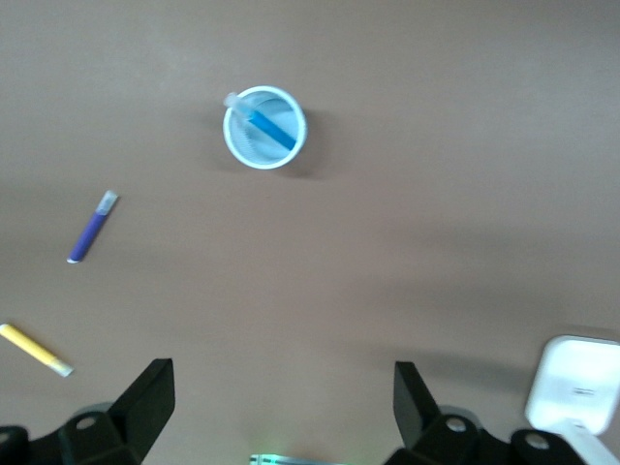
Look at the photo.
Operator: Using depth, how far is the spot at pixel column 27, row 313 from the blue marker at pixel column 268, row 127? Round it.
Robot: About 51cm apart.
